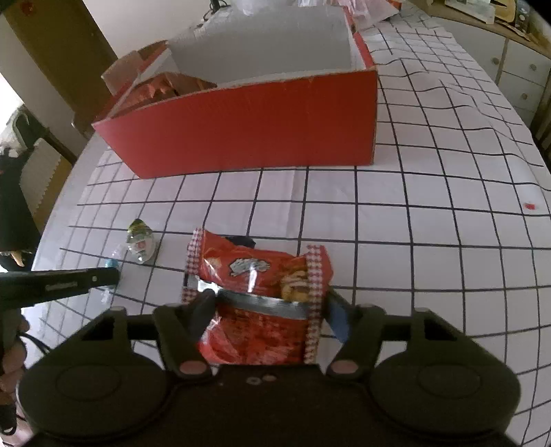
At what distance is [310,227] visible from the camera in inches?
8.59

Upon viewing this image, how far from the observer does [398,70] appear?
0.294 m

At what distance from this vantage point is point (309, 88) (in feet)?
0.513

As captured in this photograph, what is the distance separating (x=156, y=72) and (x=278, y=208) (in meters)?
0.277

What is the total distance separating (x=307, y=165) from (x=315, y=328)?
170mm

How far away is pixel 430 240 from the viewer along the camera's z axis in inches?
7.29

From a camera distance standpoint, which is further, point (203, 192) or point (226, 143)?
point (203, 192)

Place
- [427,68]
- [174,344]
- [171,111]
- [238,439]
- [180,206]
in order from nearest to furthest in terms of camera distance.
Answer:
[238,439]
[174,344]
[171,111]
[180,206]
[427,68]

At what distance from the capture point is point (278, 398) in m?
0.047

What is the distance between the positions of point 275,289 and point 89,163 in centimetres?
45.4

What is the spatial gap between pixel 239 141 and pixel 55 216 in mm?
384

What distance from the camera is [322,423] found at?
0.128 feet

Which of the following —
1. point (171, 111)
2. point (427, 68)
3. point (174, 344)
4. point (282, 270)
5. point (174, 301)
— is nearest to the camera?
point (174, 344)

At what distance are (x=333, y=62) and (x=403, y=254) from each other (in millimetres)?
295

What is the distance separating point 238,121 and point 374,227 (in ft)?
0.472

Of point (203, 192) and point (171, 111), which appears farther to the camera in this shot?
point (203, 192)

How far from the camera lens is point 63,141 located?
4.696 ft

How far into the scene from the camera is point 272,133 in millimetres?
208

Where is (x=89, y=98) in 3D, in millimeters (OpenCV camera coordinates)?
(-1579, -1182, 1589)

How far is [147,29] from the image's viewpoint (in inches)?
29.98

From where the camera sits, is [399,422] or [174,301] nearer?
[399,422]

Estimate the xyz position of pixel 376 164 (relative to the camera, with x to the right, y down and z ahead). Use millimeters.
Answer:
(104, -68, 231)

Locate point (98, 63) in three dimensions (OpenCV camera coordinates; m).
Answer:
(-1.584, -1.574, 1.561)
